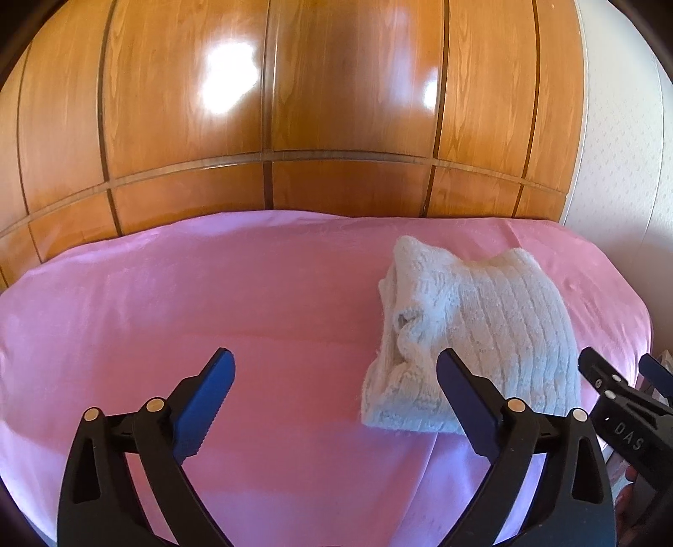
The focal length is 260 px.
**Give a pixel on a white knitted garment, and its distance along the optical axis in cm. Answer "unknown" if you can't see it.**
(475, 328), 19.9 centimeters

**depth check: the pink bedspread at (189, 294) vs the spot at pixel (483, 239), which is farther
Answer "unknown" if you can't see it.**
the spot at pixel (483, 239)

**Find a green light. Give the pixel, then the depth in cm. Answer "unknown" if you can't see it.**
unknown

